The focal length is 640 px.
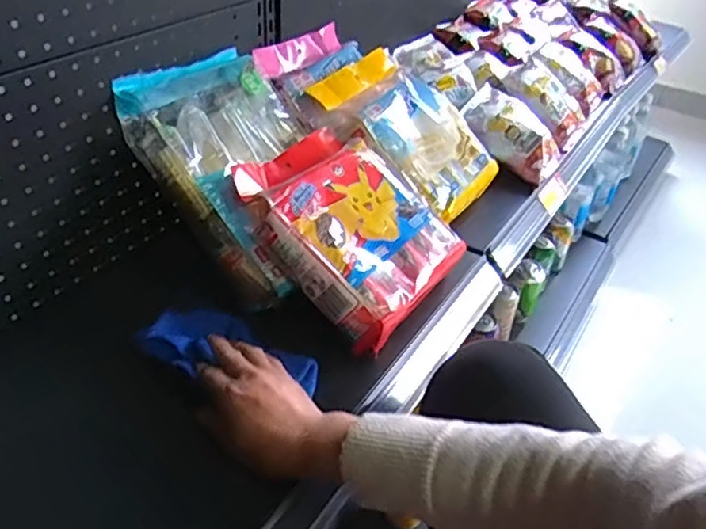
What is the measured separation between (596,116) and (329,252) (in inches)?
30.55

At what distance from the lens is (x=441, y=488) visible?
432mm

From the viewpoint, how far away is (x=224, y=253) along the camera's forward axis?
68.0 centimetres

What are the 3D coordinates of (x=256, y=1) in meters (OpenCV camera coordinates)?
(-0.117, -0.320, 0.778)

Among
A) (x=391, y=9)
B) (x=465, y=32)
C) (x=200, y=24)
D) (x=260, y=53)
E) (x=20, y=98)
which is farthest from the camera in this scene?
(x=465, y=32)

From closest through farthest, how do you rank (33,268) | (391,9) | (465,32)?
1. (33,268)
2. (391,9)
3. (465,32)

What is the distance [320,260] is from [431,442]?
232mm

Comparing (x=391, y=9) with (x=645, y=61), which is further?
(x=645, y=61)

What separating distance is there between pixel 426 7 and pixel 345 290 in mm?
731

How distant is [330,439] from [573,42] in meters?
1.075

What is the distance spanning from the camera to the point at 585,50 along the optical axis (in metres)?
1.244

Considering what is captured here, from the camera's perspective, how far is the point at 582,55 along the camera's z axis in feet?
4.053

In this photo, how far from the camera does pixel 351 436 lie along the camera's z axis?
1.572ft

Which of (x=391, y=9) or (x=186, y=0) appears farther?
(x=391, y=9)

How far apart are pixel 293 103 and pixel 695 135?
2017 mm

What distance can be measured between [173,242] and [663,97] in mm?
1979

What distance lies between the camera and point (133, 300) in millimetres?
757

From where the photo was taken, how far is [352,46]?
0.892m

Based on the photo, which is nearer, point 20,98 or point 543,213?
point 20,98

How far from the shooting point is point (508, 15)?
132.9cm

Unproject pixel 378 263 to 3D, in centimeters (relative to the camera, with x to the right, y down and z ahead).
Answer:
(2.6, -0.1, 65.0)

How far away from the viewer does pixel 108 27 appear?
613 millimetres

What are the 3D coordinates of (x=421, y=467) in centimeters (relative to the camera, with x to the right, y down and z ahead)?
(4.8, 14.1, 44.0)
